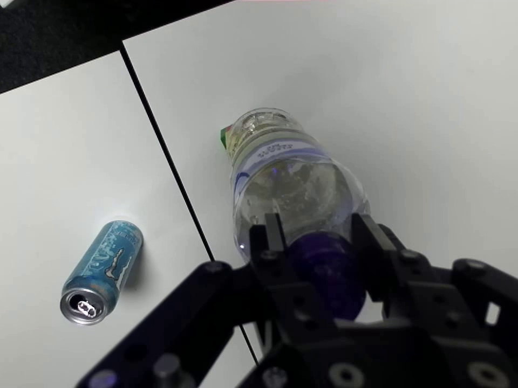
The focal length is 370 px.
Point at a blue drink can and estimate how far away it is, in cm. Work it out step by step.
Pixel: (95, 282)
Opposite edges: (80, 261), (124, 283)
Size in the image = sqrt((124 - 80)**2 + (283 - 261)**2) = 49 px
Real size ~ 6.1 cm
Depth = focal length * real size / size in the image = 370 * 6.1 / 49 = 46.1 cm
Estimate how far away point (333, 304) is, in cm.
14.0
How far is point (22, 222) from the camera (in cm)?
56.5
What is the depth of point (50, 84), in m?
0.490
